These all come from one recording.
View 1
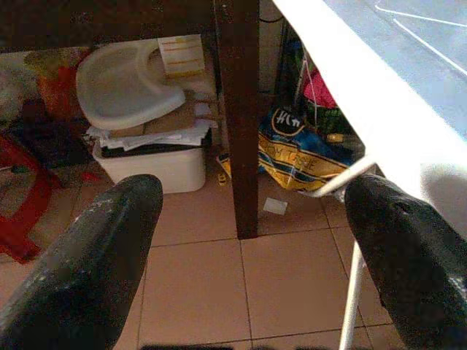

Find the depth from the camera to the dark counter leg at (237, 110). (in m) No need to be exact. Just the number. 0.55
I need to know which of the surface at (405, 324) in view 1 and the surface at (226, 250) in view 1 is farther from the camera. surface at (226, 250) in view 1
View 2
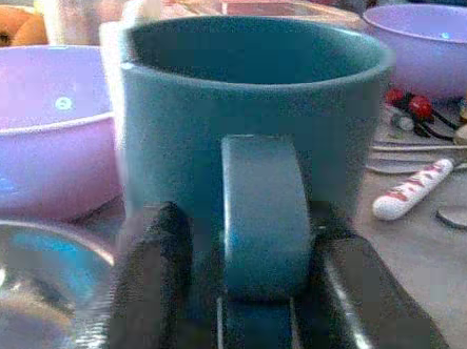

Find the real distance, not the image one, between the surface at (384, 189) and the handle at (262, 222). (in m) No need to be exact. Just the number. 0.21
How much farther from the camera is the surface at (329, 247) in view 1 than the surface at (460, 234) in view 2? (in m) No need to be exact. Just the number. 0.64
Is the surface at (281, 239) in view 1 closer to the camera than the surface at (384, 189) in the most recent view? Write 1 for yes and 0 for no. 0
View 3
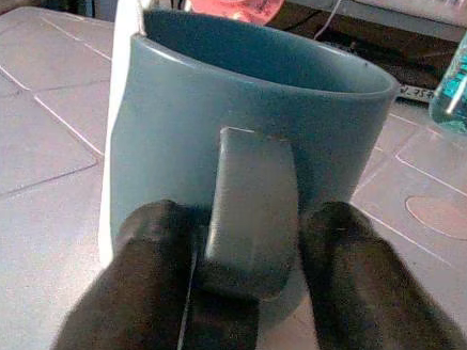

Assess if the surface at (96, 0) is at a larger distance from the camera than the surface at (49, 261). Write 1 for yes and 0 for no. 1
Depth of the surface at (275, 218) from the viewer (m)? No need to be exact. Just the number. 0.08
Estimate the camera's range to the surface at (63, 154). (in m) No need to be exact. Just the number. 0.23
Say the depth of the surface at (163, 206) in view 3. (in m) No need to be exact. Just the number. 0.09
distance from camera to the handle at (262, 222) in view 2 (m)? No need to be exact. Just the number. 0.07
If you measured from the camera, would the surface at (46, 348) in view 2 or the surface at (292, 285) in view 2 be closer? surface at (292, 285) in view 2
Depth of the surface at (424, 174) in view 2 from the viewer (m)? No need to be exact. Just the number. 0.26
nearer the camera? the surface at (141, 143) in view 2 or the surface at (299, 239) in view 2 surface at (299, 239) in view 2
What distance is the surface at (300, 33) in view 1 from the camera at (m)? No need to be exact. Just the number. 0.23
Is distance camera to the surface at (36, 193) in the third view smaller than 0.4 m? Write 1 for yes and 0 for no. 1
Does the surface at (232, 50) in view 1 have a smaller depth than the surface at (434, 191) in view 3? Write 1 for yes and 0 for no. 0
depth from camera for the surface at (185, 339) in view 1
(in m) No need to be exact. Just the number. 0.75
